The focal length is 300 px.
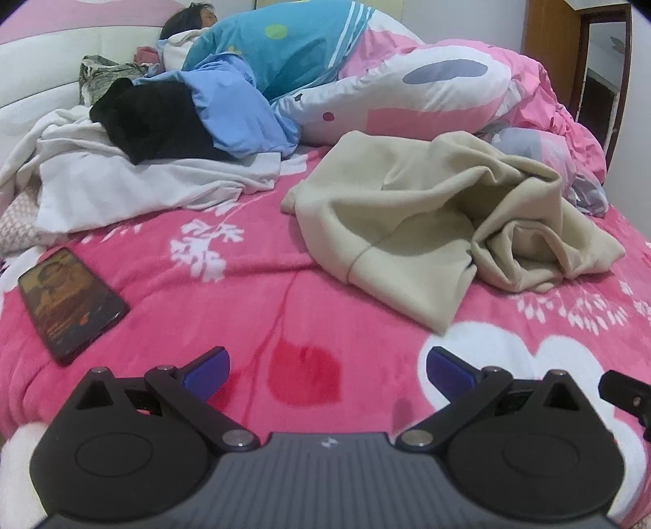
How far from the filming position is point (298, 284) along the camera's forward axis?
9.59 inches

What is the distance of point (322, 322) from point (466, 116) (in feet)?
1.731

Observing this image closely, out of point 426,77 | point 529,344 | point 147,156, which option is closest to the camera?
point 529,344

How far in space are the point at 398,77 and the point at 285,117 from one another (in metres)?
0.227

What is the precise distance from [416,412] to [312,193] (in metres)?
0.236

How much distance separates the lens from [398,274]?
0.786ft

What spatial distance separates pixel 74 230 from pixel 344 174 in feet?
1.063

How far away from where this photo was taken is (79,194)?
0.253 m

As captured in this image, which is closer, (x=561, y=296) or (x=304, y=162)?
(x=561, y=296)

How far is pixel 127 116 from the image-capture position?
0.904 feet

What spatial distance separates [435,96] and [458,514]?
600 mm

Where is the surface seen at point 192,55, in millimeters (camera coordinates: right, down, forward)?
(-326, -538, 525)

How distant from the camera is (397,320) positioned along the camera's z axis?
0.220m

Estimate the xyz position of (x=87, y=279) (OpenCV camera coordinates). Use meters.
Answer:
(-0.213, 0.000, 0.207)

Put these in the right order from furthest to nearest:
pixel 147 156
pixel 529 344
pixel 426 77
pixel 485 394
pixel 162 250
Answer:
pixel 426 77
pixel 147 156
pixel 162 250
pixel 529 344
pixel 485 394

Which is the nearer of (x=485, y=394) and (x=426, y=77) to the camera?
(x=485, y=394)

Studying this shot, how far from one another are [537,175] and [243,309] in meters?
0.309

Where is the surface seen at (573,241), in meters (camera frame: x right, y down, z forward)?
(0.310, -0.048, 0.287)

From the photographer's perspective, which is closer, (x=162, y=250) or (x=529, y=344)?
(x=529, y=344)

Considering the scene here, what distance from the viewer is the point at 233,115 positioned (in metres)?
0.369

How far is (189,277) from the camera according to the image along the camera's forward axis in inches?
8.89

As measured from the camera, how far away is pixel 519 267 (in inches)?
10.26

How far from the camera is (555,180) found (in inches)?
9.07
